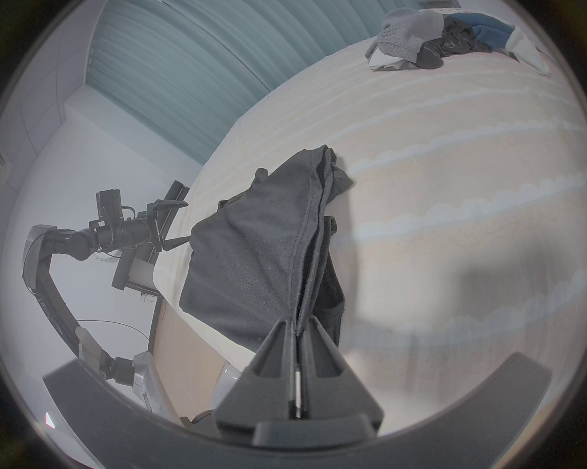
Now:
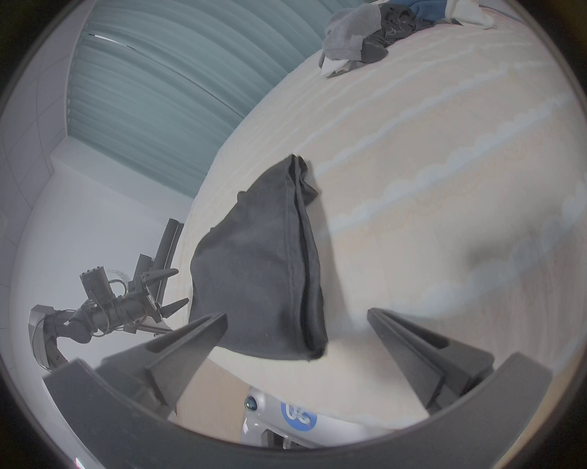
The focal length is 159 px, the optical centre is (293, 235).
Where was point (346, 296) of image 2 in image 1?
[369, 310]
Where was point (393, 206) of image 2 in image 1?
[434, 229]
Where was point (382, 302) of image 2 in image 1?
[404, 323]
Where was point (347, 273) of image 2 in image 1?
[374, 286]
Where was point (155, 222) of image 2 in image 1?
[160, 182]
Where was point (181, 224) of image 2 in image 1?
[185, 188]
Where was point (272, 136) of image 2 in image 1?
[304, 117]
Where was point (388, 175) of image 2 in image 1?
[434, 194]
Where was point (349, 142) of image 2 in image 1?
[395, 146]
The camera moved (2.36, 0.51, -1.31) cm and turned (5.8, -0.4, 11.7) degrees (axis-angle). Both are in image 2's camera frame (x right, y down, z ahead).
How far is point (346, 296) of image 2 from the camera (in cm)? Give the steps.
In image 1: (369, 310)
Lens distortion: too large to triangulate
Estimated depth ≈ 9.9 cm
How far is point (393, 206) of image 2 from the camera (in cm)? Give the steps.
In image 1: (434, 229)
Lens distortion: too large to triangulate
Estimated depth ≈ 9.8 cm
